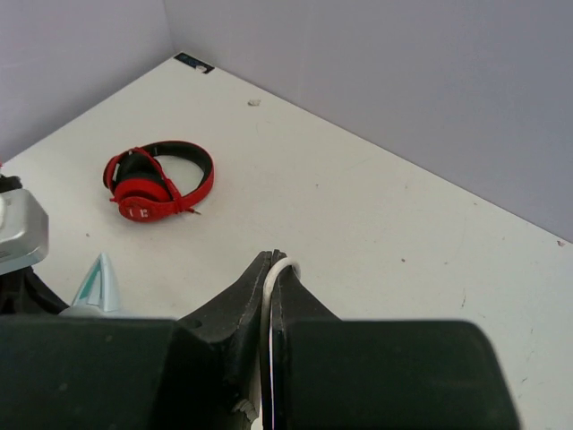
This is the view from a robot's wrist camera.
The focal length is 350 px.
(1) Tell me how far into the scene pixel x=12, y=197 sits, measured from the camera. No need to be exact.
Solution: ~196 mm.
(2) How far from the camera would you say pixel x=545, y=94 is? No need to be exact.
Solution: ~504 mm.
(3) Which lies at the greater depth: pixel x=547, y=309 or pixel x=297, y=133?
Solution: Pixel x=297, y=133.
